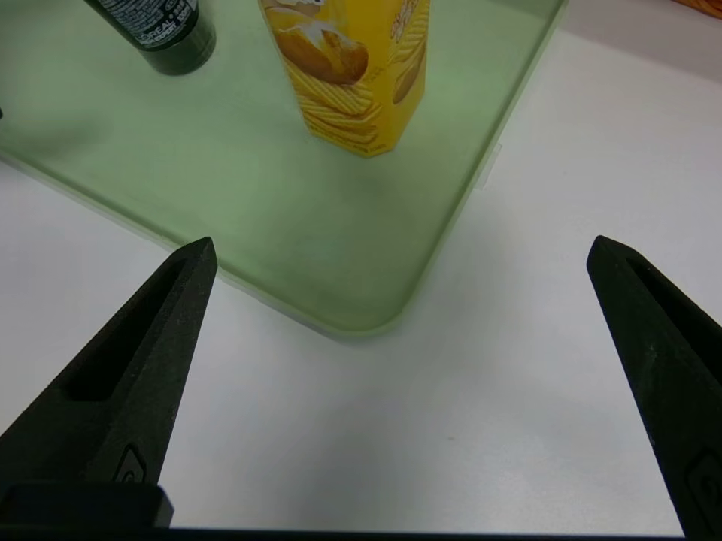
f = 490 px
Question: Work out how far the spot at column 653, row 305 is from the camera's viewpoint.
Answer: Approximately 9.1cm.

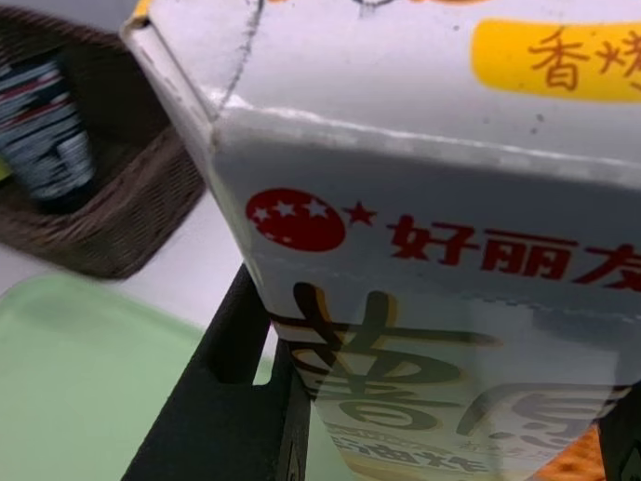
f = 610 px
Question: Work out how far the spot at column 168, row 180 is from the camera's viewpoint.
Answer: Approximately 45.3cm.

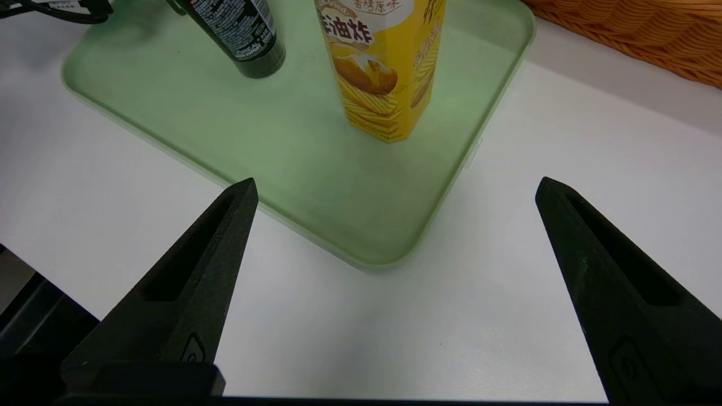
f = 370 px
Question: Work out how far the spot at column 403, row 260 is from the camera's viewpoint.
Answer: Approximately 27.9cm.

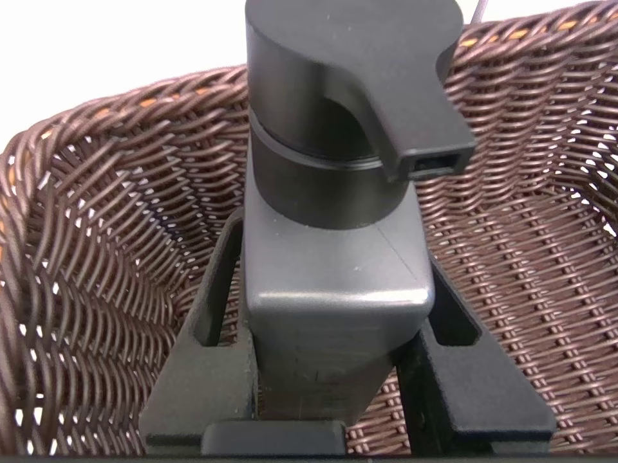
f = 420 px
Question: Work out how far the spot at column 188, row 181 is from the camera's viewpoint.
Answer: Approximately 17.2cm.

